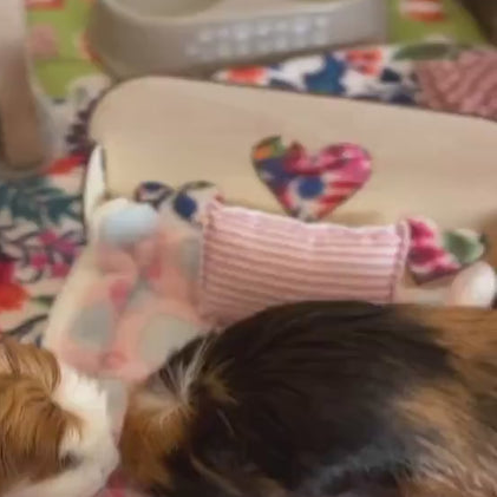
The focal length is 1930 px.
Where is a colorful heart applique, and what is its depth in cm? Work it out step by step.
Pixel: (311, 175)
Endpoints: (256, 170), (367, 180)
Size in pixels = sqrt((367 - 256)**2 + (180 - 170)**2) = 111 px
Real size ~ 7.4 cm
Depth = focal length * real size / size in pixels = 1930 * 7.4 / 111 = 128.7 cm
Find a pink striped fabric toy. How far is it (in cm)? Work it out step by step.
Pixel: (294, 261)
Endpoints: (202, 263), (405, 259)
Size in pixels = sqrt((405 - 202)**2 + (263 - 259)**2) = 203 px
Real size ~ 12.4 cm
Depth = focal length * real size / size in pixels = 1930 * 12.4 / 203 = 117.9 cm
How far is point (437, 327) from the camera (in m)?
1.053
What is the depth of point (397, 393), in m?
1.024
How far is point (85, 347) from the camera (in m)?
1.194
